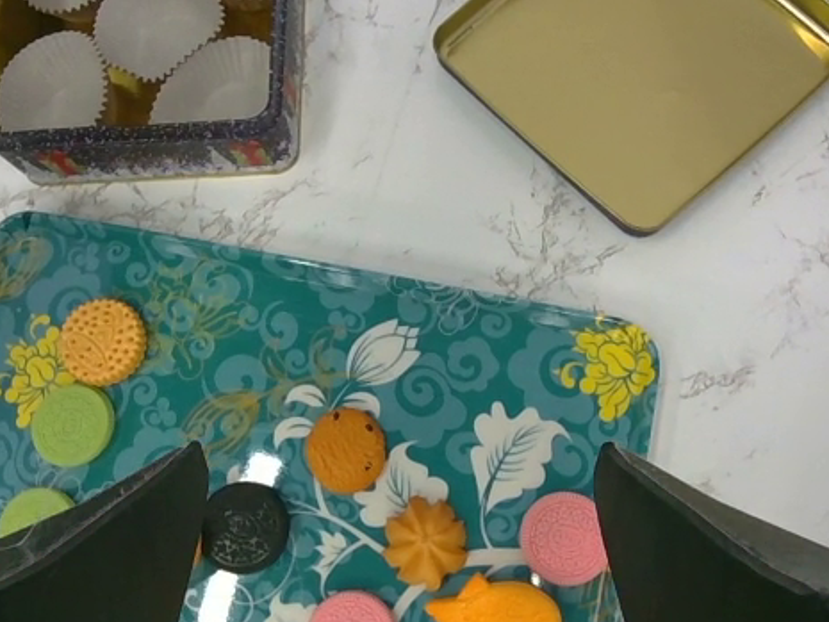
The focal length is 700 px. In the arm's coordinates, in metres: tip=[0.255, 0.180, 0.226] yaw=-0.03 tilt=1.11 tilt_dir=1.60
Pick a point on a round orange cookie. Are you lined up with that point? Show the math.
Round orange cookie: at (346, 439)
Spot straight below the gripper: (444, 507)
Gap right in the picture ≈ -0.049 m
Gap up in the picture ≈ 0.035 m
Picture right, in the arm's axes = (cos(yaw), sin(yaw)) = (cos(-0.03), sin(-0.03)) = (1.000, -0.030)
Picture up, in the arm's axes = (-sin(yaw), cos(yaw)) = (0.030, 1.000)
Move = gap right · picture right + gap up · picture up = -0.049 · (1.000, -0.030) + 0.035 · (0.030, 1.000) = (-0.048, 0.036) m
New position = tip + move = (0.255, 0.180) + (-0.048, 0.036) = (0.207, 0.216) m
Distance to move = √((-0.048)² + 0.036²) = 0.060 m
Lined up (within 0.02 m)? 0.060 ≥ 0.02, so no
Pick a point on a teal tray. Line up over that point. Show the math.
Teal tray: at (498, 398)
Spot straight below the gripper: (444, 507)
Gap right in the picture ≈ 0.027 m
Gap up in the picture ≈ 0.055 m
Picture right, in the arm's axes = (cos(yaw), sin(yaw)) = (cos(-0.03), sin(-0.03)) = (1.000, -0.030)
Picture up, in the arm's axes = (-sin(yaw), cos(yaw)) = (0.030, 1.000)
Move = gap right · picture right + gap up · picture up = 0.027 · (1.000, -0.030) + 0.055 · (0.030, 1.000) = (0.029, 0.054) m
New position = tip + move = (0.255, 0.180) + (0.029, 0.054) = (0.284, 0.234) m
Distance to move = √(0.029² + 0.054²) = 0.061 m
Lined up before moving (within 0.02 m)? 0.061 ≥ 0.02, so no
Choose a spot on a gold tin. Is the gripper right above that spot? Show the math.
Gold tin: at (640, 59)
Spot straight below the gripper: (444, 507)
Gap right in the picture ≈ 0.117 m
Gap up in the picture ≈ 0.250 m
Picture right, in the arm's axes = (cos(yaw), sin(yaw)) = (cos(-0.03), sin(-0.03)) = (1.000, -0.030)
Picture up, in the arm's axes = (-sin(yaw), cos(yaw)) = (0.030, 1.000)
Move = gap right · picture right + gap up · picture up = 0.117 · (1.000, -0.030) + 0.250 · (0.030, 1.000) = (0.124, 0.246) m
New position = tip + move = (0.255, 0.180) + (0.124, 0.246) = (0.379, 0.426) m
Distance to move = √(0.124² + 0.246²) = 0.275 m
Lined up (within 0.02 m)? 0.275 ≥ 0.02, so no
